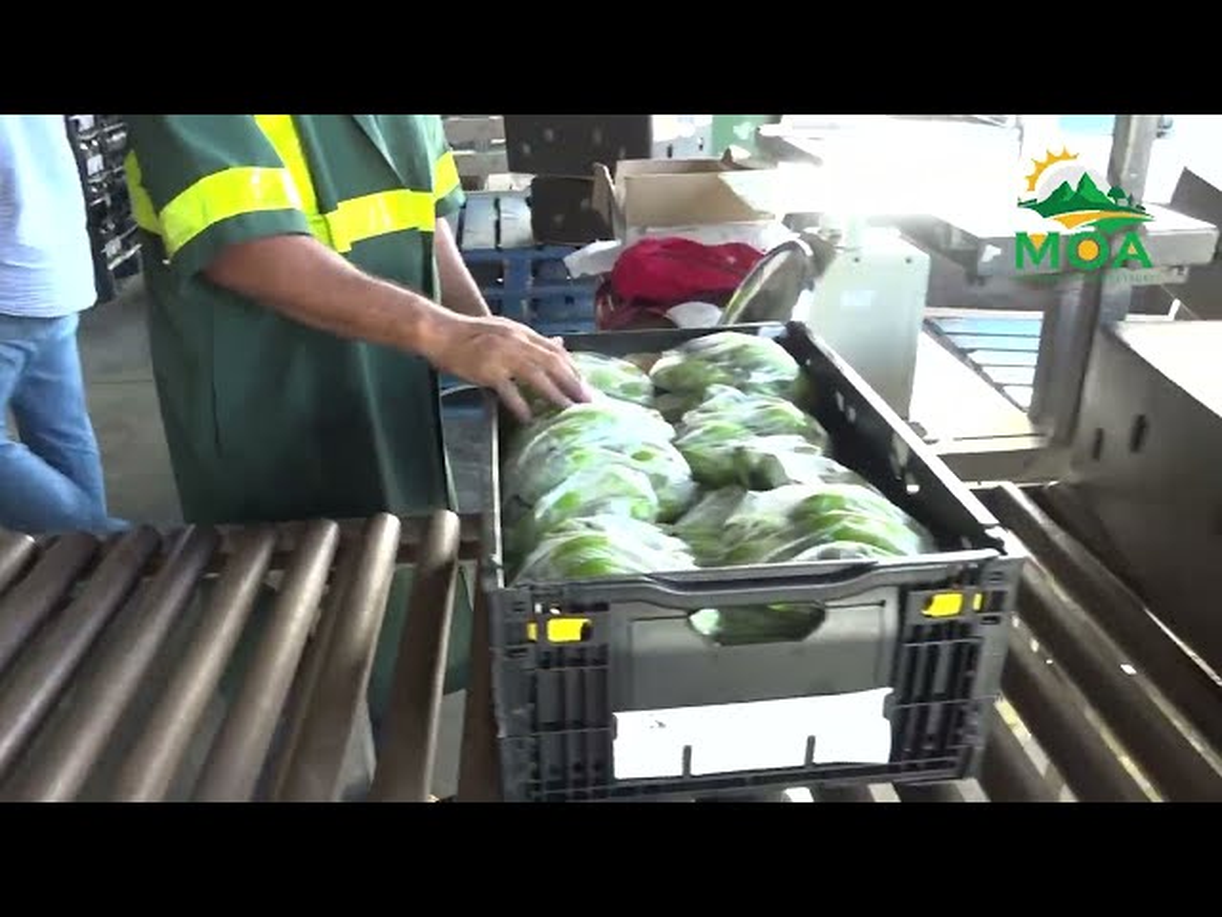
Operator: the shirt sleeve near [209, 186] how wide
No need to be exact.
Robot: 0.2 meters
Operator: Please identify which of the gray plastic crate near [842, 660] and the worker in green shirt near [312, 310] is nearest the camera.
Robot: The gray plastic crate
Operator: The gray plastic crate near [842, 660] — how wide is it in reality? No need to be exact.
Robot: 0.4 meters
